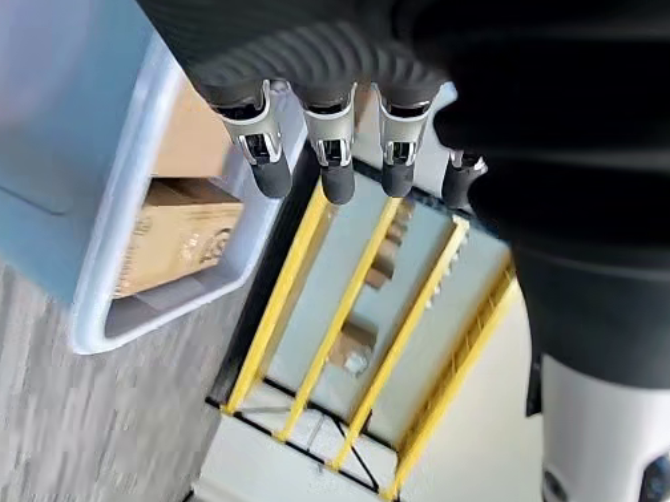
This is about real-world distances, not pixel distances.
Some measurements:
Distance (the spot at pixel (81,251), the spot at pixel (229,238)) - 31.5 cm.
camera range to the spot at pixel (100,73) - 34.7 cm.
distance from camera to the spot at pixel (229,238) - 67.7 cm.
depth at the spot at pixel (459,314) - 191.8 cm.
